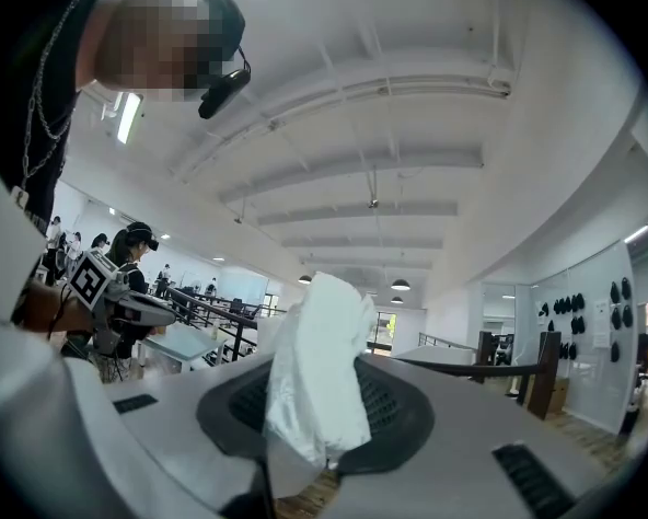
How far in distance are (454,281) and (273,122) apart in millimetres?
4476

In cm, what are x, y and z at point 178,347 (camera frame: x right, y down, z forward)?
(-114.4, 68.8, 94.4)

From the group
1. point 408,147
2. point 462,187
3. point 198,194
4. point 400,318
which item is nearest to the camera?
point 408,147

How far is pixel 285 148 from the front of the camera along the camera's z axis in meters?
2.394

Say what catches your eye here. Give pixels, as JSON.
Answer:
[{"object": "tissue", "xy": [323, 322]}]

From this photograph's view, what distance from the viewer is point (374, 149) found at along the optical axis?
221.2 centimetres

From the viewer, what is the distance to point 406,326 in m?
6.291

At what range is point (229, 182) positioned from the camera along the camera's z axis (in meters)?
3.300

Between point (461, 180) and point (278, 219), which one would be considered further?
point (278, 219)

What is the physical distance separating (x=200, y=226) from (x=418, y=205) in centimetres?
558.0

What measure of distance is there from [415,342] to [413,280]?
2.616m

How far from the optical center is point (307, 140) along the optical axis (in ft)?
7.359

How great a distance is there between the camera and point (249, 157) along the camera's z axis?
2.590 m

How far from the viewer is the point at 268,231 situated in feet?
18.563

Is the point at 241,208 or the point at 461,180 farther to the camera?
the point at 241,208

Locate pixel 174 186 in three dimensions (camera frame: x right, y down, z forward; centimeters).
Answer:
(-370.1, -185.2, 307.9)

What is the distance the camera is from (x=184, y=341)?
111.5 centimetres

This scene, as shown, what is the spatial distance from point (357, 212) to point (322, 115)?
91.18 inches
